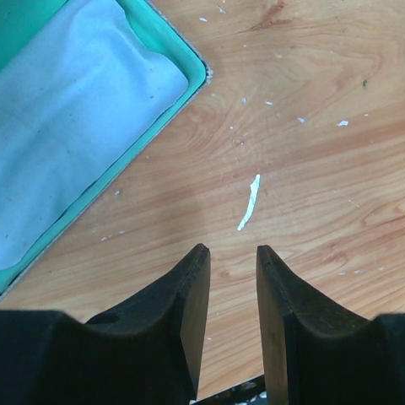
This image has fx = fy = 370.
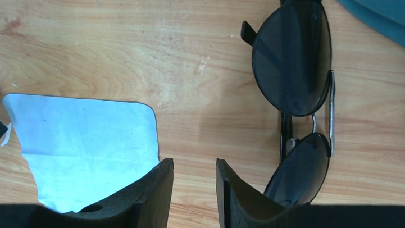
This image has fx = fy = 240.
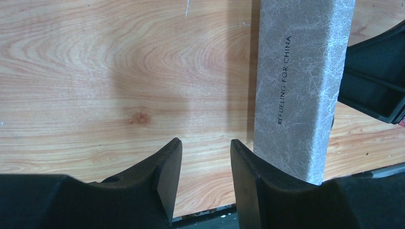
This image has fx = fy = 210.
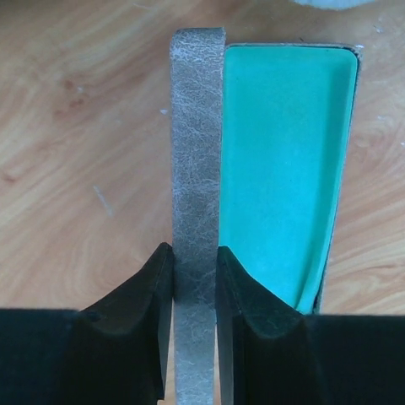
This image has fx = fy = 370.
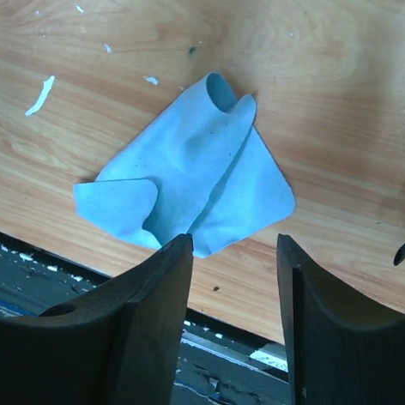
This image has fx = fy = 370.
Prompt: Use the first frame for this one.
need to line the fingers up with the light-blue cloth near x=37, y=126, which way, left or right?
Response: left

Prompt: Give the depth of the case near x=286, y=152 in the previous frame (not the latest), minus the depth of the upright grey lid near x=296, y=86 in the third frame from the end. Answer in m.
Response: 0.050 m

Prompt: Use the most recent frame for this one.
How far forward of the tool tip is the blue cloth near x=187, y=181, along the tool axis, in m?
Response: 0.048 m

